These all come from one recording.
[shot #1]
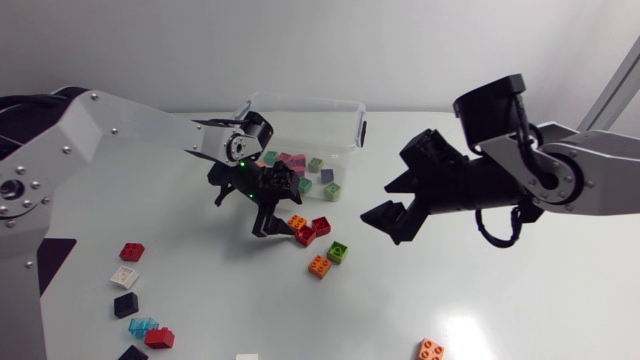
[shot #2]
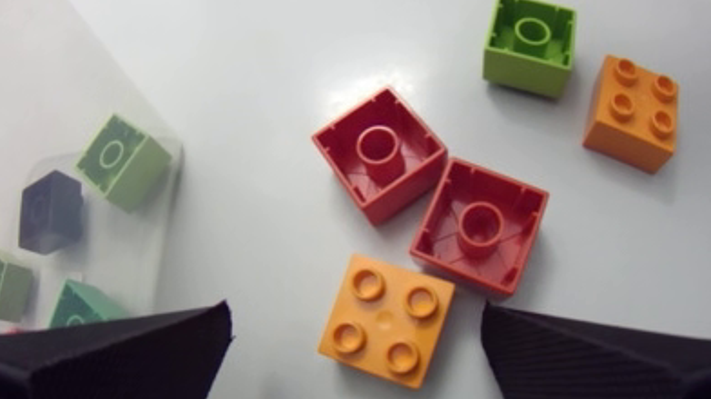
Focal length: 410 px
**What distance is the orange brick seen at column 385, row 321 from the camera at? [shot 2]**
Approx. 11.2 cm

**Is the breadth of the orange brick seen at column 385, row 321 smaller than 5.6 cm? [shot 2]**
Yes

